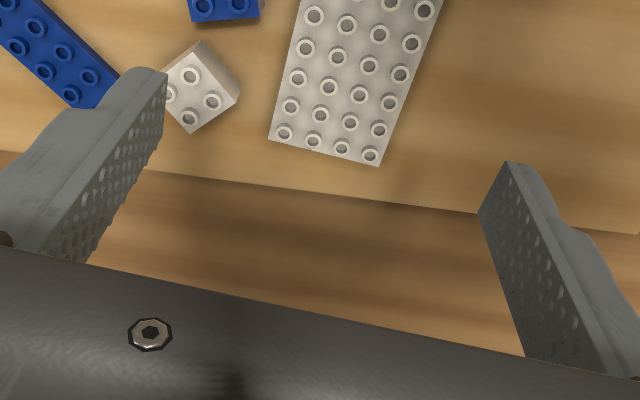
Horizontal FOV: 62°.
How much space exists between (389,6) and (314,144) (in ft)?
0.266

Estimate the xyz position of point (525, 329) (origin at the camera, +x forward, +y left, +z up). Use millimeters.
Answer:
(119, -46, -29)

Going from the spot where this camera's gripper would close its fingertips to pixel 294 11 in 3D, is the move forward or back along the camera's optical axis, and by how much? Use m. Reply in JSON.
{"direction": "forward", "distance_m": 0.104}

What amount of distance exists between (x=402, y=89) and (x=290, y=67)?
0.189 ft

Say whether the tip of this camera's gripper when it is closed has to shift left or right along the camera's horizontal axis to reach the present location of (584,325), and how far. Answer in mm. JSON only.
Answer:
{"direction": "right", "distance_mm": 46}

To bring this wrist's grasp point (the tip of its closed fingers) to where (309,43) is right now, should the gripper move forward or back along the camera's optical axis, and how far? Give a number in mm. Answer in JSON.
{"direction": "forward", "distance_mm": 102}

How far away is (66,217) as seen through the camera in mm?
90

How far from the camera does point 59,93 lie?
11.01 inches

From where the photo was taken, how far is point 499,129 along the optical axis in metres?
0.288

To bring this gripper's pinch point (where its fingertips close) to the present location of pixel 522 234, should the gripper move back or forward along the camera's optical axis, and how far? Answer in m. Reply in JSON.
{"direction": "back", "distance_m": 0.022}

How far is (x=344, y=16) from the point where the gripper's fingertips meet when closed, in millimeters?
118

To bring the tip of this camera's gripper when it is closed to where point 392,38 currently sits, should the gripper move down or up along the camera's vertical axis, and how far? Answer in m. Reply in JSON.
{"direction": "up", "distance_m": 0.063}

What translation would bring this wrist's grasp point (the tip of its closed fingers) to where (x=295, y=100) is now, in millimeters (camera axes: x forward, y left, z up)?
(120, 16, 36)

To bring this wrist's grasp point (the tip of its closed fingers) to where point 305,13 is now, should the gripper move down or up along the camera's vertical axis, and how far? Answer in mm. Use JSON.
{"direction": "up", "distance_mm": 71}

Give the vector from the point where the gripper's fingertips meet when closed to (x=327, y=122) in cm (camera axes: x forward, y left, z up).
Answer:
(13.1, 0.0, 2.6)

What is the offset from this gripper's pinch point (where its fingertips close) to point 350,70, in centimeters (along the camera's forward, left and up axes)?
(11.4, -1.1, 5.0)

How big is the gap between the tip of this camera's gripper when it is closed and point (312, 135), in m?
0.132

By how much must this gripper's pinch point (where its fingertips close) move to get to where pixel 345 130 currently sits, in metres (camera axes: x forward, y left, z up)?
(0.133, -0.010, 0.022)

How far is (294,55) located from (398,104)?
58 mm

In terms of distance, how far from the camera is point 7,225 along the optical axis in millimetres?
82
